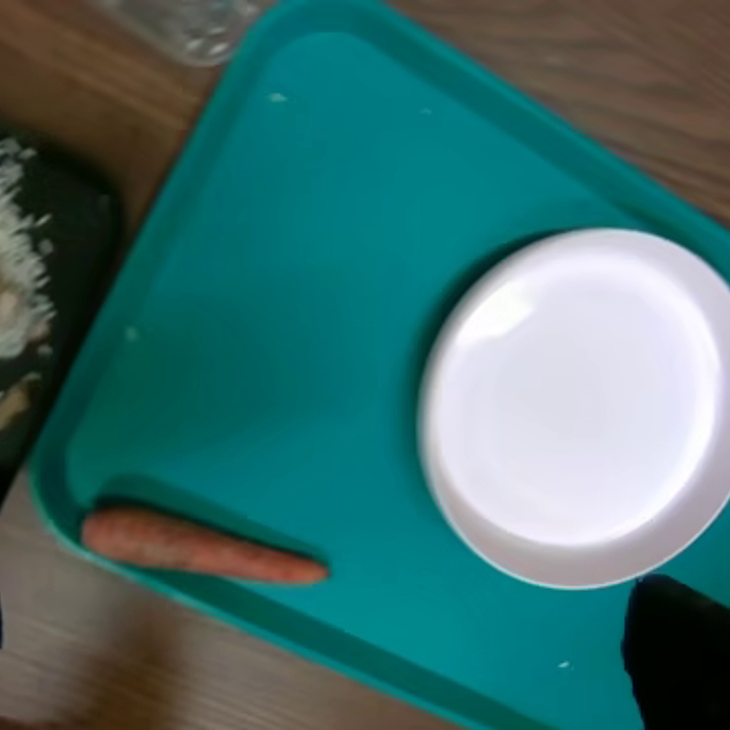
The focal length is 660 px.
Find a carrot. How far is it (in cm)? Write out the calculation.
Location: (138, 536)
Edge pixels: (83, 525), (328, 574)
Apparent size = sqrt((328 - 83)^2 + (574 - 525)^2) = 250 px
Real size ≈ 12.7 cm
Depth = focal length * real size / apparent size = 660 * 12.7 / 250 = 33.5 cm
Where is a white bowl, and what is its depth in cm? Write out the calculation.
Location: (593, 392)
Edge pixels: (590, 232), (590, 587)
Apparent size = 587 - 232 = 355 px
Real size ≈ 19.2 cm
Depth = focal length * real size / apparent size = 660 * 19.2 / 355 = 35.7 cm
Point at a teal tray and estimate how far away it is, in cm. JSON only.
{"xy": [374, 165], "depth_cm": 32.0}
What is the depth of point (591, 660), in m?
0.39
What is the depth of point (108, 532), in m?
0.31
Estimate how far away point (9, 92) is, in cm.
30.1
